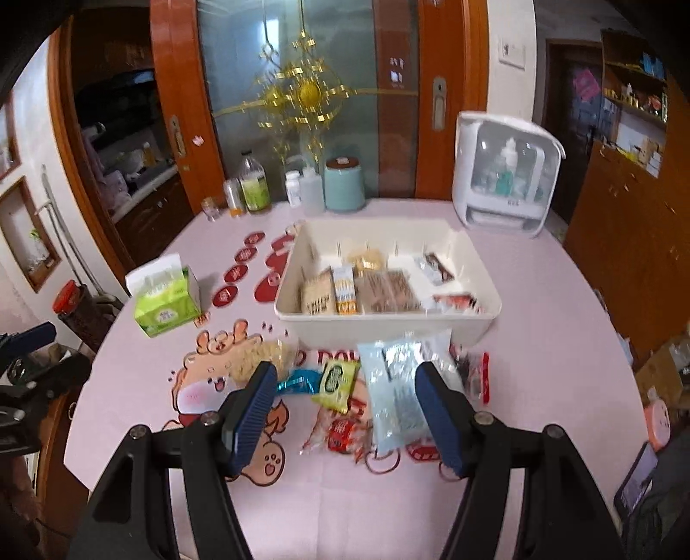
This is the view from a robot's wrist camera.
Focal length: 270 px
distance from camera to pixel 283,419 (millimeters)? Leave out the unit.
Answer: 317
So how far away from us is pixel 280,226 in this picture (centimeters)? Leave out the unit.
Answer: 66.1
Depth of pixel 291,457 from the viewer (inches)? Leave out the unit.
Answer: 11.1
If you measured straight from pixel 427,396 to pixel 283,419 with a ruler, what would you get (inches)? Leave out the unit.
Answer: 10.9
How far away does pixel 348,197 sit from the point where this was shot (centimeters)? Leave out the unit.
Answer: 65.5
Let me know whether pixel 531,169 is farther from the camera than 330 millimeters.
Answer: Yes
